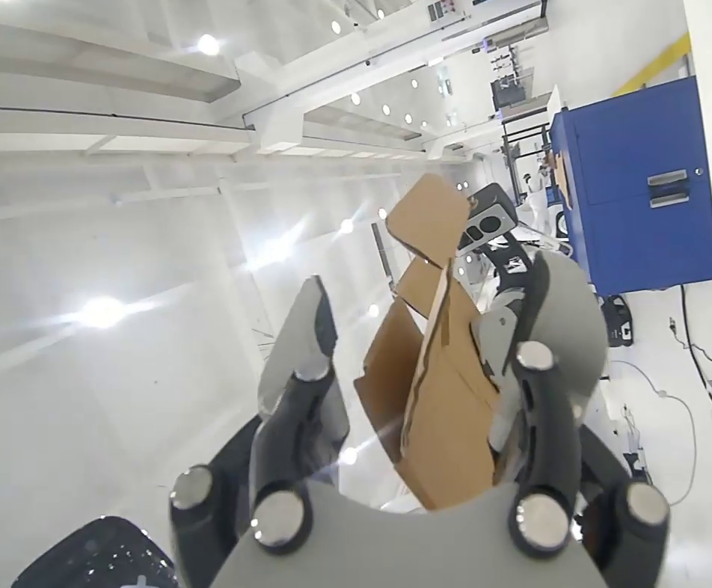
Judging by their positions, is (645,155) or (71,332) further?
(71,332)

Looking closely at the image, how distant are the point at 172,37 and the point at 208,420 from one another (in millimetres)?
4046

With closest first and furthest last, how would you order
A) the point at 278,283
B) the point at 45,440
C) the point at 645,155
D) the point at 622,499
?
the point at 622,499, the point at 645,155, the point at 45,440, the point at 278,283

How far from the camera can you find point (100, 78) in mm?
3694

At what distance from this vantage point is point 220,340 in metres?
4.128

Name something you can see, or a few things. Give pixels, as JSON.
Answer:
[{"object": "carton", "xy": [440, 414]}]

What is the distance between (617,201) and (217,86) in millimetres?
4845

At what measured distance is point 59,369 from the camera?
3158 millimetres

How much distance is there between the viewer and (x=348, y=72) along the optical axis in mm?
4748

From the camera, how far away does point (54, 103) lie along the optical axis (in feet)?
11.156

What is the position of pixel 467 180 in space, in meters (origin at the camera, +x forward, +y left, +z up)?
(7.246, -2.426, 2.399)

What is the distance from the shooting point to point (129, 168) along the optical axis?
389.0 centimetres

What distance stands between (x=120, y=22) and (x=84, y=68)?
1.856 ft

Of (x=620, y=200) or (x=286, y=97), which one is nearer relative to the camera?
(x=620, y=200)

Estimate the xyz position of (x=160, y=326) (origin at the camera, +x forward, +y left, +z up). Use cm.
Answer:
(375.5, 189.0, -31.7)

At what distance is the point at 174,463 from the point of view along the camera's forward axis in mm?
3571

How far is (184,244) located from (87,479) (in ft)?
7.581

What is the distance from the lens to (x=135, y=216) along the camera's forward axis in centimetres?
383.0
